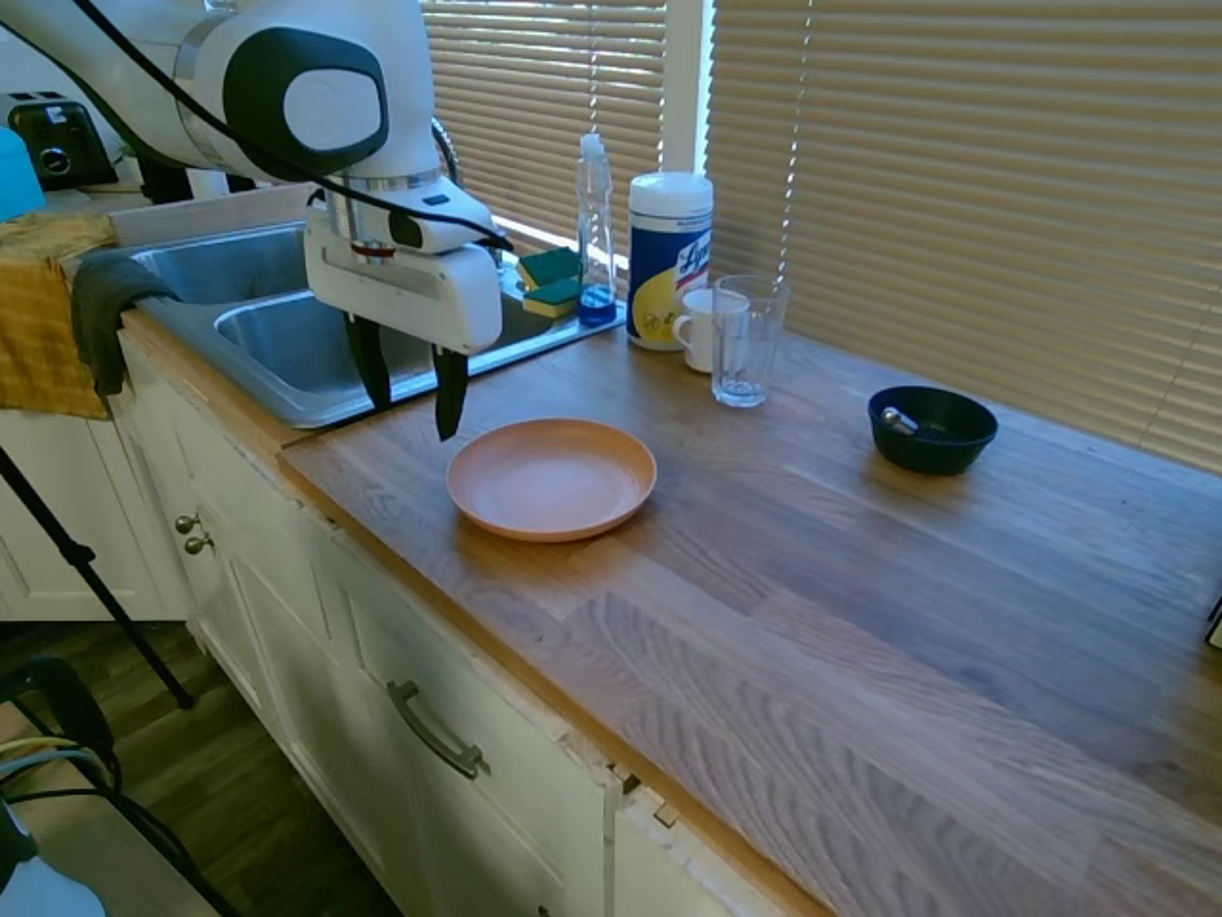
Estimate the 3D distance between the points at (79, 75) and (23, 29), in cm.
3.9
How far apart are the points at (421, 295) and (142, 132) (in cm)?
20.0
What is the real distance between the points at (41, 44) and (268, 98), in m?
0.140
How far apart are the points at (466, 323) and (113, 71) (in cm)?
25.9
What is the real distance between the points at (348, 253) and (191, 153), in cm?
14.6
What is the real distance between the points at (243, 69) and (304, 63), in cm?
3.3
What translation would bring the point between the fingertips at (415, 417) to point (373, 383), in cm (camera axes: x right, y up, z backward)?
-3.8, 3.1, 0.1
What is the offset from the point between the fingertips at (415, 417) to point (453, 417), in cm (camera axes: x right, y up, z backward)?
4.1, -0.2, 3.3
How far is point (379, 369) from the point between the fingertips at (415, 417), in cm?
5.4
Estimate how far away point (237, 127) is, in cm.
43.0
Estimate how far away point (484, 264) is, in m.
0.556
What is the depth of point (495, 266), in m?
0.565
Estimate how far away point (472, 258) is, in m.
0.549
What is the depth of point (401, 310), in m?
0.596
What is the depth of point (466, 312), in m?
0.550
